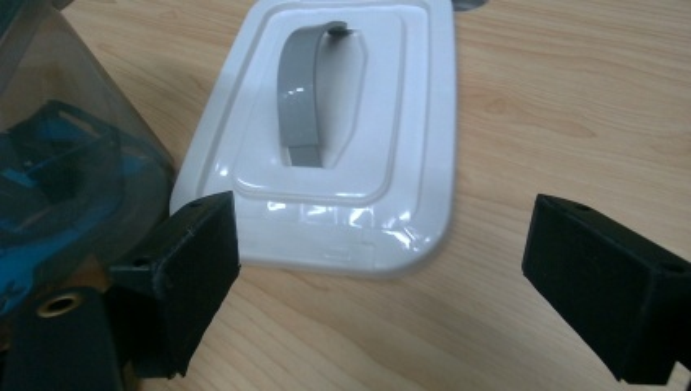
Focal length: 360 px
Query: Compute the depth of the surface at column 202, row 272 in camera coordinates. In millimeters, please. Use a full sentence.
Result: The distance between the camera and the surface at column 202, row 272 comes out to 77 mm.
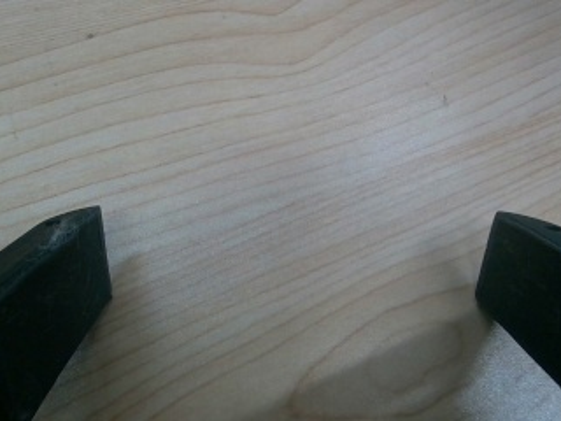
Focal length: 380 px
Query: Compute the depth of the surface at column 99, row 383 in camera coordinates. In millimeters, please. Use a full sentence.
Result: The distance between the camera and the surface at column 99, row 383 comes out to 85 mm.
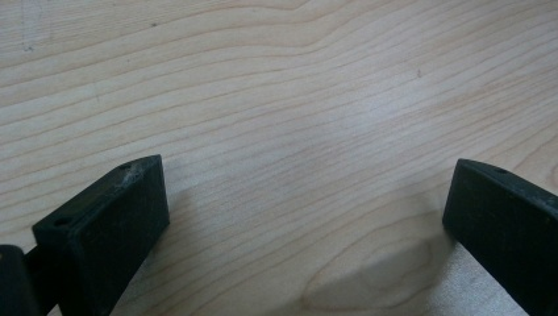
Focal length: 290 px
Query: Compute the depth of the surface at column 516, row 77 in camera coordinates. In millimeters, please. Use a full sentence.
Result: The distance between the camera and the surface at column 516, row 77 comes out to 123 mm.
